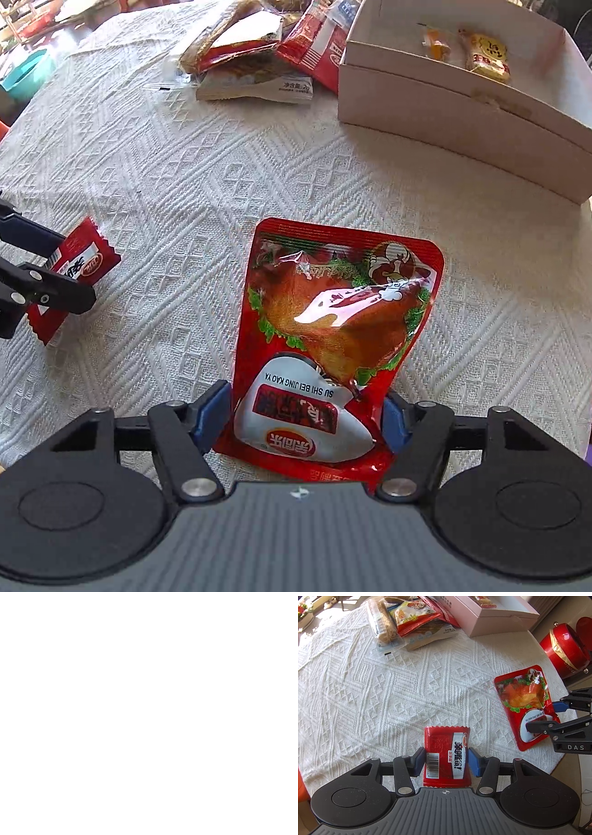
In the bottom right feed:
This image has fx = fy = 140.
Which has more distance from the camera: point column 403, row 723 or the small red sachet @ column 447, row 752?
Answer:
point column 403, row 723
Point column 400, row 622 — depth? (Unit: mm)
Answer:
167 mm
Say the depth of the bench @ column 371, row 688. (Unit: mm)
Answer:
171 mm
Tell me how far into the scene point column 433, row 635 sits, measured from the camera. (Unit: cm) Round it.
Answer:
19 cm
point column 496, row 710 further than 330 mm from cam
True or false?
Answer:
false
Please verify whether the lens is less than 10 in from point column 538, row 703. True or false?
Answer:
true
